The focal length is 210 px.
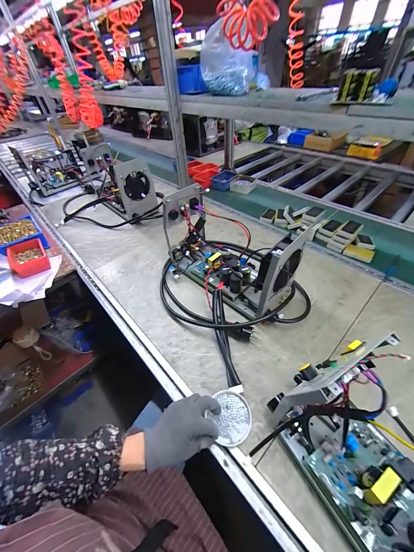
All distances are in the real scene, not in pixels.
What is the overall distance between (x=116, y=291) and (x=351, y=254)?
768 millimetres

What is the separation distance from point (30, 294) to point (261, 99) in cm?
91.2

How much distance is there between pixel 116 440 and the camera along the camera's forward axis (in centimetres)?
33.7

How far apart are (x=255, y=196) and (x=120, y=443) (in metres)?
1.04

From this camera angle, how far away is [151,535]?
33.4 centimetres

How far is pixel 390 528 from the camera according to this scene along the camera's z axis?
0.916 feet

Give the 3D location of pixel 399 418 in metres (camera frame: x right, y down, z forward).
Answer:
(0.355, 0.263, 0.392)

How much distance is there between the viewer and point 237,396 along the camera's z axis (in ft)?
1.41

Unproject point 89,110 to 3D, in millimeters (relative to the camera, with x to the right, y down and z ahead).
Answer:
(-654, -922, 1188)

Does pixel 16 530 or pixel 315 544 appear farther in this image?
pixel 315 544

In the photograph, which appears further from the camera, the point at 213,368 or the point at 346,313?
the point at 346,313

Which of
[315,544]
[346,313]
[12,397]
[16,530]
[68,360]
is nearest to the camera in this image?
[16,530]

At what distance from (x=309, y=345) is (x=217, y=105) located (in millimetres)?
860

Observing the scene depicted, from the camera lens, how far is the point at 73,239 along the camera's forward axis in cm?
87.5

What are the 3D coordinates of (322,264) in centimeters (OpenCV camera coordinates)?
(36.9, -3.7, 68.1)

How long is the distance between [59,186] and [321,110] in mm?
1313

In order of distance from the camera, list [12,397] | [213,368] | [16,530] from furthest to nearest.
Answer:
[12,397] → [213,368] → [16,530]

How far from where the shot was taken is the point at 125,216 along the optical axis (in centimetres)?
95.4

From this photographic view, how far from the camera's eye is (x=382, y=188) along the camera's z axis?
1057 millimetres

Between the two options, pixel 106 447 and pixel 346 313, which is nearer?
pixel 106 447

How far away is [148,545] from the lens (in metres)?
0.32

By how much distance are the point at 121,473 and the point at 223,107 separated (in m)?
1.04

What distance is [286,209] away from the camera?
83.4cm
